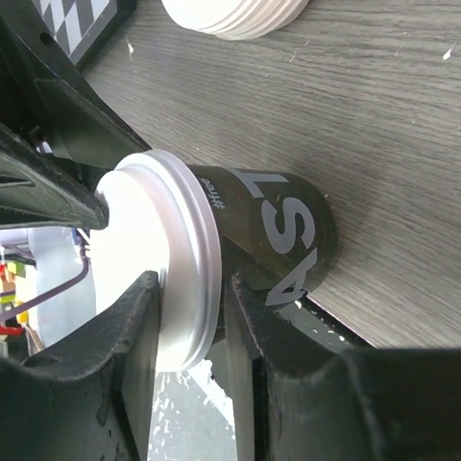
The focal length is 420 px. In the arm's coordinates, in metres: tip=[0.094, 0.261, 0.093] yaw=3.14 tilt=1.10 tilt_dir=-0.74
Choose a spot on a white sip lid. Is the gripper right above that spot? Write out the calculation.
White sip lid: pixel (159, 237)
Where the gripper would land: (265, 268)
Offset right in the image ≈ -0.005 m
Offset up in the image ≈ 0.018 m
Image right, in the arm's axes = (cos(yaw), sin(yaw)) = (cos(3.14), sin(3.14)) = (-1.000, 0.002)
Image up, in the arm's axes = (-sin(yaw), cos(yaw)) = (-0.002, -1.000)
Move = offset right × image right + offset up × image up = -0.005 × (-1.000, 0.002) + 0.018 × (-0.002, -1.000) = (0.005, -0.018) m
Target = tip + move = (0.094, 0.261) + (0.005, -0.018) = (0.099, 0.243) m
Distance to move = √(0.005² + (-0.018)²) = 0.019 m
Lined up (within 0.02 m)? 0.019 < 0.02, so yes
